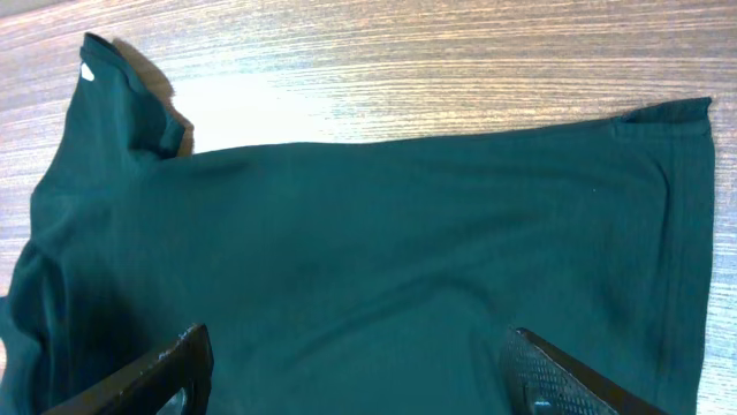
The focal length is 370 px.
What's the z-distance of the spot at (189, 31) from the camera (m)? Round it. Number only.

0.32

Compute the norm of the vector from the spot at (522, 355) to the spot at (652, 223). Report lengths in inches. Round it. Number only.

7

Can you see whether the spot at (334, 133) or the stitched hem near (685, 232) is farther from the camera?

spot at (334, 133)

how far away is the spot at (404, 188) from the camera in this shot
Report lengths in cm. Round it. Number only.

26

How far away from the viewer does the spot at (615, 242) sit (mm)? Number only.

216

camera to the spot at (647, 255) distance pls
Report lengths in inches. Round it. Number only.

8

